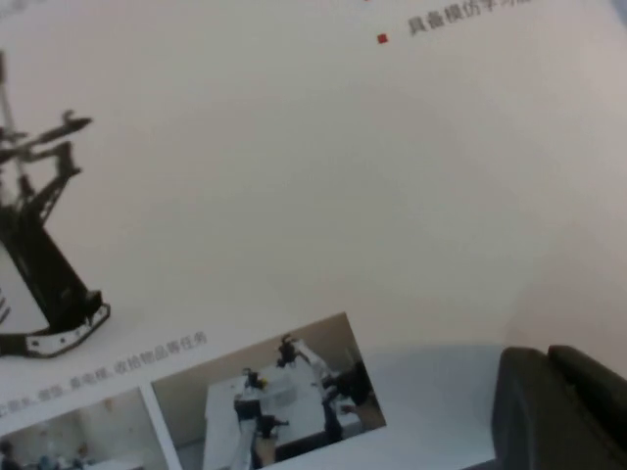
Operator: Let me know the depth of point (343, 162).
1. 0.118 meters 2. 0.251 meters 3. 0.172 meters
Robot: 1. 0.118 meters
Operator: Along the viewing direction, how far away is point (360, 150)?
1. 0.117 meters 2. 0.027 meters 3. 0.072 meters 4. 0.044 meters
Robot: 1. 0.117 meters
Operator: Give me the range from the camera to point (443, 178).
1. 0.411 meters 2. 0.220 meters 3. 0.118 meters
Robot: 3. 0.118 meters
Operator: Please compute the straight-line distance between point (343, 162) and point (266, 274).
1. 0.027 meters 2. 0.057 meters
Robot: 1. 0.027 meters
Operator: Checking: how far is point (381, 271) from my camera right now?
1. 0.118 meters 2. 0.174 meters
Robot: 1. 0.118 meters
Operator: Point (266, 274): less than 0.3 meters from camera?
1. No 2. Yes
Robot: 2. Yes
